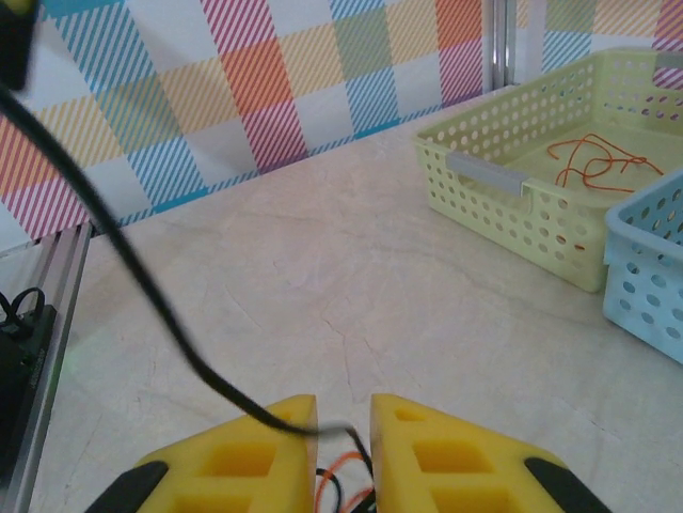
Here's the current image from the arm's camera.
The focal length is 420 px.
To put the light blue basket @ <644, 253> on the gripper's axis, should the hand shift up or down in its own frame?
down
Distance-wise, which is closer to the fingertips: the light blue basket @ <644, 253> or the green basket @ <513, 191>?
light blue basket
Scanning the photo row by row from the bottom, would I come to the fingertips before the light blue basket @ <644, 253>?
yes
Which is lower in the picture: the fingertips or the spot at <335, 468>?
the spot at <335, 468>
